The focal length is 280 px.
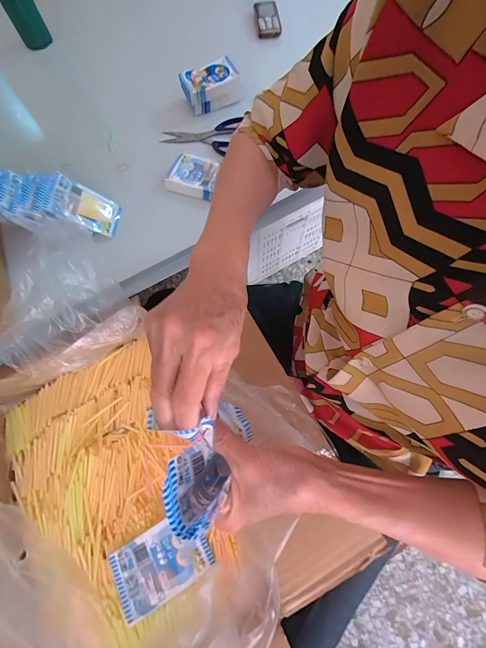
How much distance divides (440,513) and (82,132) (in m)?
1.60

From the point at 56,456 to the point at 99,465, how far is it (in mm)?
61

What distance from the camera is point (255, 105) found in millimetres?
306

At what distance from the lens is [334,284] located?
0.899 feet

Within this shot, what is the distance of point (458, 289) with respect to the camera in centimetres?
18.6

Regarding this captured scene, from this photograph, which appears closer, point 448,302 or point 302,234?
point 448,302

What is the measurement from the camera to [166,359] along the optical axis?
0.624 ft

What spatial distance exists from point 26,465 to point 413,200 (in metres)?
0.53

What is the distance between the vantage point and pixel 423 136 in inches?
7.29

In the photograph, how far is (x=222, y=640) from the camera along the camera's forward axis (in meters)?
0.27

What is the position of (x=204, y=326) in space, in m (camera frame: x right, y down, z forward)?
(-0.026, 0.001, 0.189)

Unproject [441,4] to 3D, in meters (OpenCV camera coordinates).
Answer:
(0.108, -0.174, 0.155)

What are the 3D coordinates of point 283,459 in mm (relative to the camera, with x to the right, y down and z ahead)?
(33, 110, 230)

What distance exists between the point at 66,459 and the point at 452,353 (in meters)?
0.45

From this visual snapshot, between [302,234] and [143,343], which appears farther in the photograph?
[302,234]

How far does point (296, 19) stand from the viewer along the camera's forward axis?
1.14 m

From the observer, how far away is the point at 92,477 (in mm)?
370

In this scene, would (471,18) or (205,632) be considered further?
(205,632)

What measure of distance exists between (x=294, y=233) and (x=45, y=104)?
1.00 m

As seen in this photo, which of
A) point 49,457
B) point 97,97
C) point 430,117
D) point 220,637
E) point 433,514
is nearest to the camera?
point 430,117

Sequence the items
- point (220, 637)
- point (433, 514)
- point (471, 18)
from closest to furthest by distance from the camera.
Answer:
point (471, 18) → point (433, 514) → point (220, 637)

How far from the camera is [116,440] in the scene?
40.0 cm

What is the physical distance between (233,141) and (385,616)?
48.13 inches
